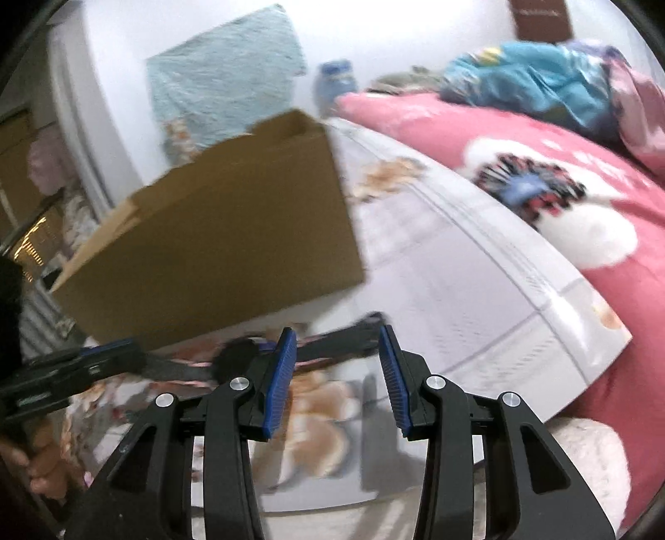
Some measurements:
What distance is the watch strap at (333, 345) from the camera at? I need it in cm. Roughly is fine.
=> The camera is 16 centimetres from the watch strap at (333, 345).
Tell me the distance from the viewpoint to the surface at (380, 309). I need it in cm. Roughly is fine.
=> Roughly 17 centimetres.
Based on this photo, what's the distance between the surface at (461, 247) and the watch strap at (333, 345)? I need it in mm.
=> The distance is about 117 millimetres.
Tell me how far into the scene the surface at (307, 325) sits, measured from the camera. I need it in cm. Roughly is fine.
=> 18 centimetres or so.
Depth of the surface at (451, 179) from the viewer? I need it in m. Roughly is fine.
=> Roughly 0.24 metres from the viewpoint.
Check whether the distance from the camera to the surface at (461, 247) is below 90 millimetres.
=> Nope.
